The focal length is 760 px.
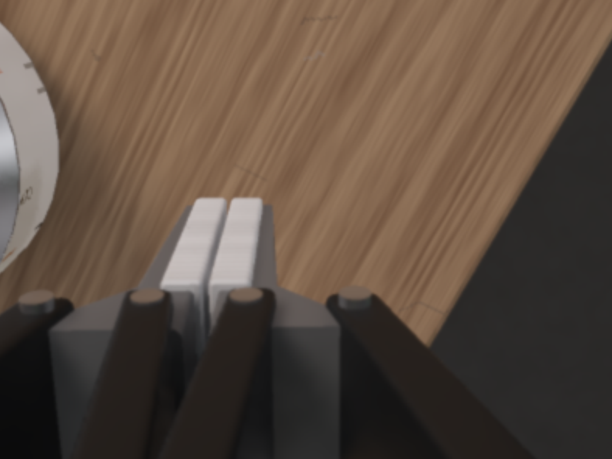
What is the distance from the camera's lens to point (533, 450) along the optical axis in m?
1.042

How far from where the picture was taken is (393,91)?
190 mm

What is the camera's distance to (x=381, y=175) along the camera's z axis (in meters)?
0.197

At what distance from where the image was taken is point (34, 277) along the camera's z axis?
0.207 metres

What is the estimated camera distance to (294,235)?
0.664ft

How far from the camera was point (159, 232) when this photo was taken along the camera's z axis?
20.3 cm

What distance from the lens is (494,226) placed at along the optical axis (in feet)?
0.658

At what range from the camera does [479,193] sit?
0.649ft

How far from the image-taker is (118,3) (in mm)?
184
